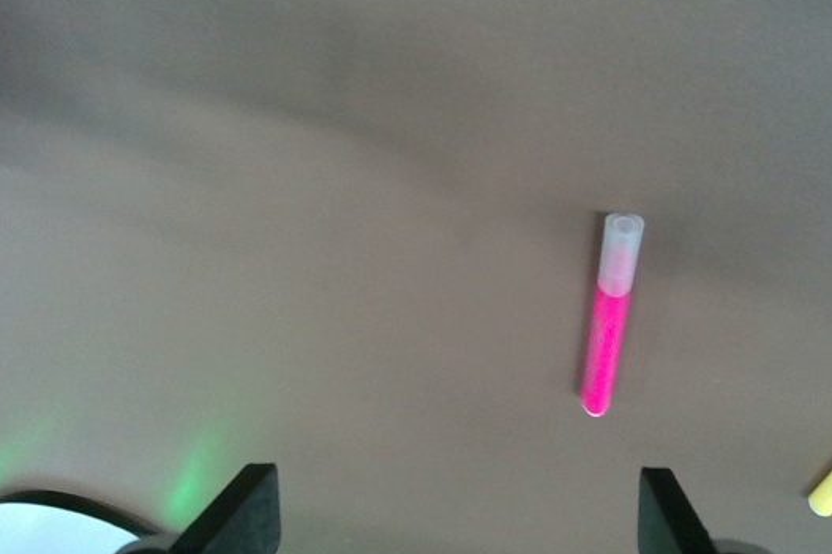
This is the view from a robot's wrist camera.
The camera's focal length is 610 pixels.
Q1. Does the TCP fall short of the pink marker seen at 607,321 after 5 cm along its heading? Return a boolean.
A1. True

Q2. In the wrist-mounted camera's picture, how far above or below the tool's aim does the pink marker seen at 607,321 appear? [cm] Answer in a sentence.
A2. In the gripper frame, the vertical correction needed to align with the pink marker seen at 607,321 is 3.0 cm up.

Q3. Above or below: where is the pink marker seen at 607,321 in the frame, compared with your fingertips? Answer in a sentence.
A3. In the frame, the pink marker seen at 607,321 is above the fingertips.

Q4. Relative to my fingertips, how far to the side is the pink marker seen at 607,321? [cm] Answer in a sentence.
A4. To line the gripper up with the pink marker seen at 607,321, it needs to move 6.0 cm to the right.

